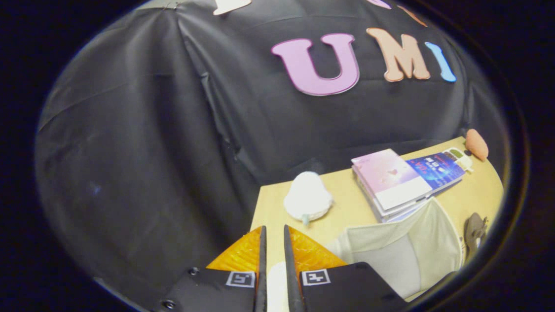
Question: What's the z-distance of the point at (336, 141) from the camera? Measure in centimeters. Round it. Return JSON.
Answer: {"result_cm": 71}

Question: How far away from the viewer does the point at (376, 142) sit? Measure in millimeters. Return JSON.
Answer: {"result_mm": 689}

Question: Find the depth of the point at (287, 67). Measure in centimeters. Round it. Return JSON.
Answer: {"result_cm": 55}

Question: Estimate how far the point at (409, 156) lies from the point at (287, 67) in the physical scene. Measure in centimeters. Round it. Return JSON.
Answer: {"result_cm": 64}

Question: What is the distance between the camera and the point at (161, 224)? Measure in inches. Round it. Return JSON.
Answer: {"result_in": 12}

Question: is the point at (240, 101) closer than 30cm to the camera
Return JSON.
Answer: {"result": false}

